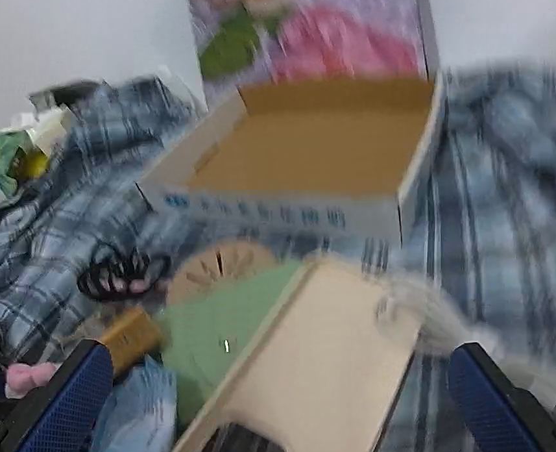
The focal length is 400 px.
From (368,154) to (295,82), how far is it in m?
0.131

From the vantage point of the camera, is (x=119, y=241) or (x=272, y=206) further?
(x=119, y=241)

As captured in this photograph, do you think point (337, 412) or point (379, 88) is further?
point (379, 88)

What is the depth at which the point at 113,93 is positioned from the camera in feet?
1.750

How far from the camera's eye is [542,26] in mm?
379

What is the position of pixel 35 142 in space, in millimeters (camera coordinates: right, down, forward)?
(-385, -133, 540)

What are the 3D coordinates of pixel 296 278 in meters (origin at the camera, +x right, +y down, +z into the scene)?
(0.010, 0.029, 0.219)

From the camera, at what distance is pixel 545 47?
392 millimetres

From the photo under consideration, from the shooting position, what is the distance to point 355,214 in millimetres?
243

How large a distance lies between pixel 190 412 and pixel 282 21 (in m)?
0.417

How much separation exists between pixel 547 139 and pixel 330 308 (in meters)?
0.216

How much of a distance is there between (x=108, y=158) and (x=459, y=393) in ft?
1.698

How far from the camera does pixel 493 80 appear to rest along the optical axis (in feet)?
0.947

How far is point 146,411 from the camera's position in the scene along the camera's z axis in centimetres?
15.9

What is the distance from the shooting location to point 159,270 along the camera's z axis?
29.8 cm

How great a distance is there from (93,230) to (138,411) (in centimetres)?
26.1

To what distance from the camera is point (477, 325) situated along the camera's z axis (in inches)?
7.25

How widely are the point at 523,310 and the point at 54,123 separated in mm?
620

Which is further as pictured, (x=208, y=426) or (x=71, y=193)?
(x=71, y=193)

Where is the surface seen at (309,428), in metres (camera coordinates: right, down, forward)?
(0.014, 0.088, 0.157)

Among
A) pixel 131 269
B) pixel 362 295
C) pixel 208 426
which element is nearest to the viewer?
pixel 208 426

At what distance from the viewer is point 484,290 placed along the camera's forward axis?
0.200 metres

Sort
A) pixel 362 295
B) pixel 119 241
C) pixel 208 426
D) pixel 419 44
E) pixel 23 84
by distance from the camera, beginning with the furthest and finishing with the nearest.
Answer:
pixel 23 84, pixel 419 44, pixel 119 241, pixel 362 295, pixel 208 426
